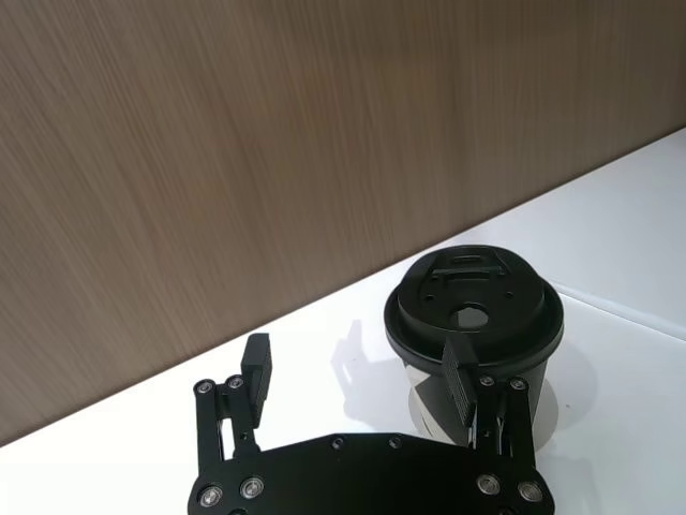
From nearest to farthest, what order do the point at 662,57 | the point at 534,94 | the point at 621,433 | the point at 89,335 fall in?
the point at 621,433
the point at 89,335
the point at 534,94
the point at 662,57

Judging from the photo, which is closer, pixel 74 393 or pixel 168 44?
pixel 168 44

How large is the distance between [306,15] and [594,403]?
0.328 metres

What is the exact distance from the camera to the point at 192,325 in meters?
0.368

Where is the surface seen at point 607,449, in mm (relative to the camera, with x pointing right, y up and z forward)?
(155, -110, 247)

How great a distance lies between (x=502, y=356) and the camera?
0.618 feet

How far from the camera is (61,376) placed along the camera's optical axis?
1.116 feet

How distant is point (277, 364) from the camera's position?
35.9 cm

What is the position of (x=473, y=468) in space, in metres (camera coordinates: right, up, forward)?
(0.030, -0.047, 0.096)

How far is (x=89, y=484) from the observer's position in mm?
299

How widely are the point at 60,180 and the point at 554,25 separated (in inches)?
17.21

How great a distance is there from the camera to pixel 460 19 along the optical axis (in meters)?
0.349

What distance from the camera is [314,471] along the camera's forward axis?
0.097 m

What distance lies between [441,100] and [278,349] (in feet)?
0.861

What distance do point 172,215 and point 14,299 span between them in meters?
0.125

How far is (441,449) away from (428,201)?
0.338 m

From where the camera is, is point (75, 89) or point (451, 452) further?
point (75, 89)

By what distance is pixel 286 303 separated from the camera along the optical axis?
0.400 meters

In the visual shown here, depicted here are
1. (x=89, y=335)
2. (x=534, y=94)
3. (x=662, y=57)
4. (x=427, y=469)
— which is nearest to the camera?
(x=427, y=469)

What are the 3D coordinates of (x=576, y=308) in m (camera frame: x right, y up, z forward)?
(0.189, -0.037, 0.340)

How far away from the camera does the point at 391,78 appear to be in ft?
1.128

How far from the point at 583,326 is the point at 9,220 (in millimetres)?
416

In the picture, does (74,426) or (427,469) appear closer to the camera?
(427,469)
